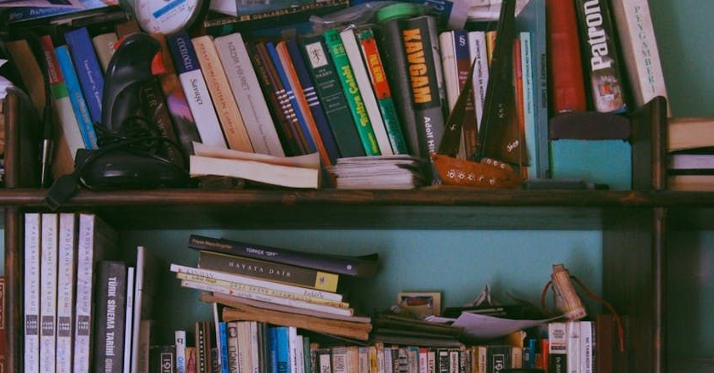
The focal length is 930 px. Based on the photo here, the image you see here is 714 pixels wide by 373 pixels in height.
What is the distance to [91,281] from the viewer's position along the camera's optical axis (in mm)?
1259

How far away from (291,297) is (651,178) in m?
0.52

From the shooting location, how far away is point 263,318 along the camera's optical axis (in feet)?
4.34

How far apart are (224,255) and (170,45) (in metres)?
0.33

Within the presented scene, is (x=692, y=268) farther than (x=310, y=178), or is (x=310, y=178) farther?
(x=692, y=268)

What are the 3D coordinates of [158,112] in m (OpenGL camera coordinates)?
(-0.30, 0.11, -1.39)

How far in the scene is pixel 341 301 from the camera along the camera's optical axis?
132 centimetres

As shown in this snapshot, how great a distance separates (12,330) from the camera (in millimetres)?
1225

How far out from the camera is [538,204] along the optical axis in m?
1.25

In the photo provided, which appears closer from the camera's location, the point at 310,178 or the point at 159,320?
the point at 310,178

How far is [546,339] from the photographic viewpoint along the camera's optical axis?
133cm

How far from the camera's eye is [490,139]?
137 cm

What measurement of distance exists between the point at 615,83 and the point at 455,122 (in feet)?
0.82

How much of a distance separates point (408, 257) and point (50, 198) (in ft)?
1.89

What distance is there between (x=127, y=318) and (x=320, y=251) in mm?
356

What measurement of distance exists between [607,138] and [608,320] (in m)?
0.26

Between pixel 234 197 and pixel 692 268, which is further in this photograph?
pixel 692 268

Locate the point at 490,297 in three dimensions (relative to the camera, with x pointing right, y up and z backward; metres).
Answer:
(0.20, -0.17, -1.43)

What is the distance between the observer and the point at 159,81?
1.39 m

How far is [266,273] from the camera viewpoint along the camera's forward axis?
1321mm

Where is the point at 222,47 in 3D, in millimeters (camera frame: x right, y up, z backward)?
(-204, 211, -1400)
